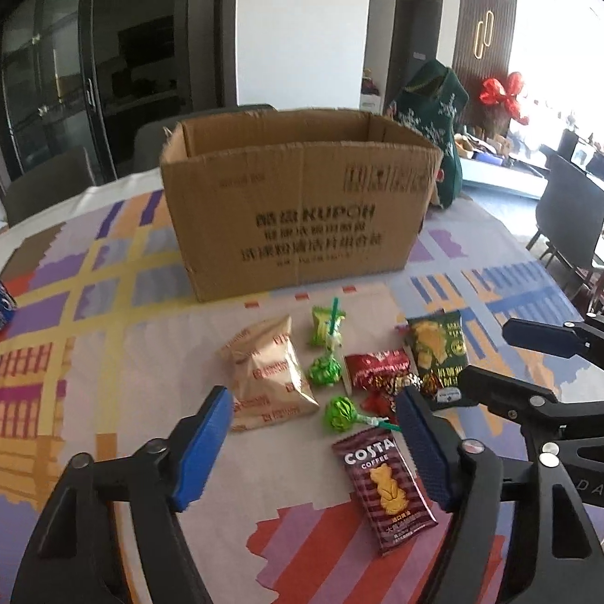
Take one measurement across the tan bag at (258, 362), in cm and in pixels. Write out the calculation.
Real span: about 7.8 cm
Edge pixels: (248, 326), (276, 423)
Span in pixels = sqrt((276 - 248)^2 + (423 - 326)^2) = 101 px
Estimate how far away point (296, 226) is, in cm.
22.7
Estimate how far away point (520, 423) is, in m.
0.09
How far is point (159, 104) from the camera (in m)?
2.11
